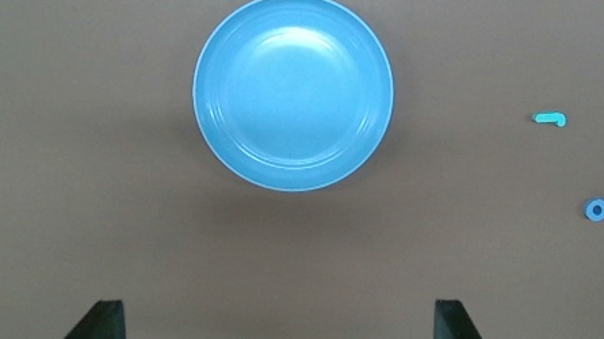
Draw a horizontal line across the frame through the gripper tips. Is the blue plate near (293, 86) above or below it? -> Above
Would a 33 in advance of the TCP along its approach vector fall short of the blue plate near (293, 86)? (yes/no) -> No
